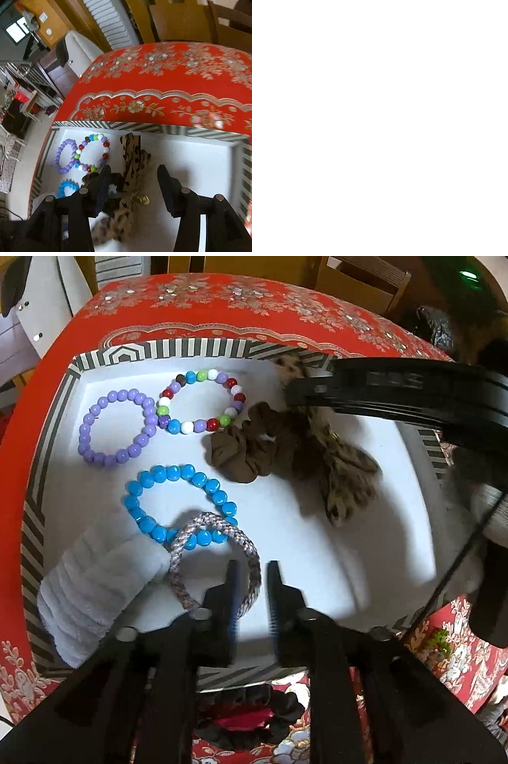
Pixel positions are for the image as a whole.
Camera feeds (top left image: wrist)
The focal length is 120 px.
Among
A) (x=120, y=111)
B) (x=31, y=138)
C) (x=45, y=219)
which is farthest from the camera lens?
(x=31, y=138)

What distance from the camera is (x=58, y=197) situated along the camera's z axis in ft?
0.533

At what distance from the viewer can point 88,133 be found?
20.9 centimetres

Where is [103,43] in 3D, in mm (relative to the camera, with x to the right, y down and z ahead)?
(-185, -666, 784)

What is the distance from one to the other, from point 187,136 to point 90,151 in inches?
5.90

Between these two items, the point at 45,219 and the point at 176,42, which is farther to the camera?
the point at 176,42

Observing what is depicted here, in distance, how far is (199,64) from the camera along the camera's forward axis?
206mm

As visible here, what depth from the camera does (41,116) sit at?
7.196 ft

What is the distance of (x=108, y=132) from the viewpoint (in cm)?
18.6

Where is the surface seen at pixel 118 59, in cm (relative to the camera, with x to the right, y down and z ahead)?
(-2.4, -20.9, 33.5)

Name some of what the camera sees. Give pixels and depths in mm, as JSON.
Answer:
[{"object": "red floral tablecloth", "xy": [170, 77], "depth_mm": 214}]

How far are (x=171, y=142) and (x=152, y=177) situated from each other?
0.051 metres

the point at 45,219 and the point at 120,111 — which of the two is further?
the point at 120,111

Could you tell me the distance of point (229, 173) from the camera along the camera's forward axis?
9.6 cm

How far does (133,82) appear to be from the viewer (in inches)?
9.61

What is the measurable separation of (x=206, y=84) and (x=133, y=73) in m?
0.164

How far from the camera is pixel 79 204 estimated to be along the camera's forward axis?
0.061 metres

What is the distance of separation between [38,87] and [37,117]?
1.056m
